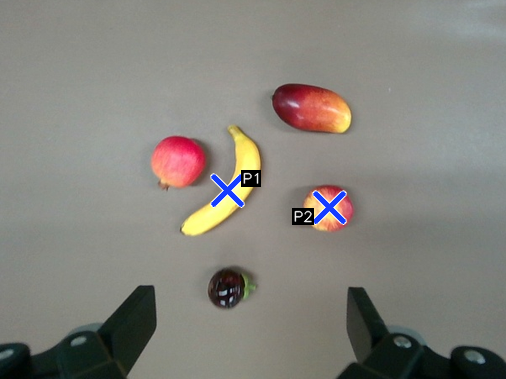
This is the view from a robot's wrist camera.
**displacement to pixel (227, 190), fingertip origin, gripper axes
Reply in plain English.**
Approximately 59 millimetres left, 17 millimetres up and 346 millimetres forward.

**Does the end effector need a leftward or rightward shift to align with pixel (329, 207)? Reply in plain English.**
It's right for pixel (329, 207).

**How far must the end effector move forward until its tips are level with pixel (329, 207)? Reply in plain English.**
Still 308 millimetres.

